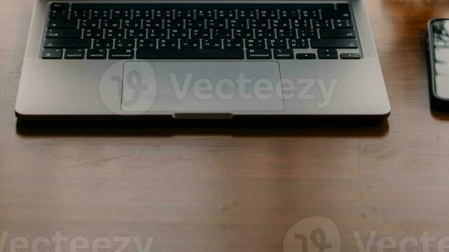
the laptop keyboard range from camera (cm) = 123
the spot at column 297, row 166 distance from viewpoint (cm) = 109
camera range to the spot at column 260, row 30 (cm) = 124
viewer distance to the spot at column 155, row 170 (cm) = 109
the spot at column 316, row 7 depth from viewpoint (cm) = 127
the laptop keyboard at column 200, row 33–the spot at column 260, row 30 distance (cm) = 5
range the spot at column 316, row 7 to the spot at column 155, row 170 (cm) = 26
